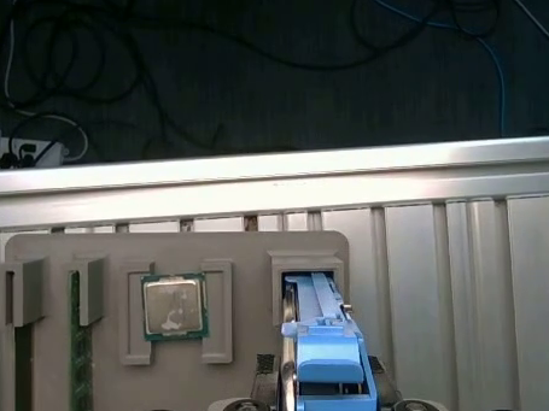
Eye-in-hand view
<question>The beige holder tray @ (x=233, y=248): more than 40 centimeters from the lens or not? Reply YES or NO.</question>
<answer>NO</answer>
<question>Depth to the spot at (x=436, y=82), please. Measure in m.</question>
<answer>1.128 meters</answer>
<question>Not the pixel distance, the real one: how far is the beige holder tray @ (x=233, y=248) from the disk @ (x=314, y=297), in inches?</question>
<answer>4.1 inches</answer>
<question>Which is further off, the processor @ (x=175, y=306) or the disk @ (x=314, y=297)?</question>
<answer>the processor</answer>
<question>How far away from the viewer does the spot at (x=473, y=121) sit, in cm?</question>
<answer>112.7 centimeters</answer>
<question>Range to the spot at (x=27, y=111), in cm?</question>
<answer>113.2 centimeters</answer>
